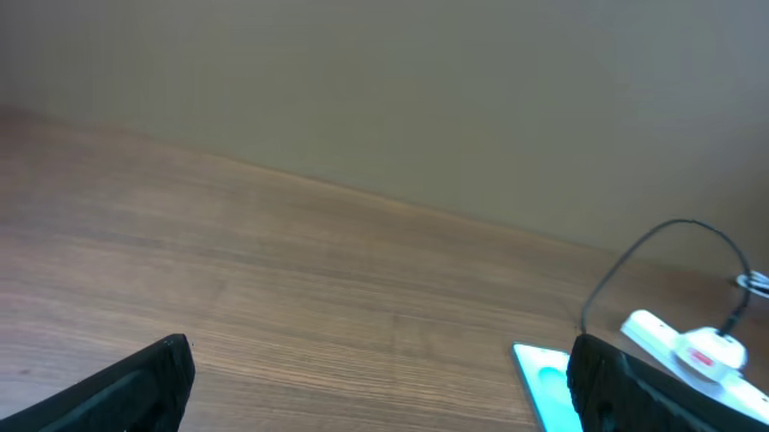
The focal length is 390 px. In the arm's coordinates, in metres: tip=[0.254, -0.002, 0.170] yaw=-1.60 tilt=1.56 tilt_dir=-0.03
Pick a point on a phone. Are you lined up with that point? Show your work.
Phone: pixel (543, 361)
Where the gripper would land, going straight down: below the picture
Gap right in the picture ≈ 0.218 m
Gap up in the picture ≈ 0.212 m
Picture right, in the arm's axes = (cos(yaw), sin(yaw)) = (cos(-1.60), sin(-1.60)) = (-0.029, -1.000)
Picture up, in the arm's axes = (-sin(yaw), cos(yaw)) = (1.000, -0.029)
Move = gap right × picture right + gap up × picture up = 0.218 × (-0.029, -1.000) + 0.212 × (1.000, -0.029) = (0.206, -0.224) m
Target = tip + move = (0.254, -0.002) + (0.206, -0.224) = (0.460, -0.226) m
Distance to move = √(0.206² + (-0.224)²) = 0.304 m
Lined up (within 0.02 m)? 0.304 ≥ 0.02, so no
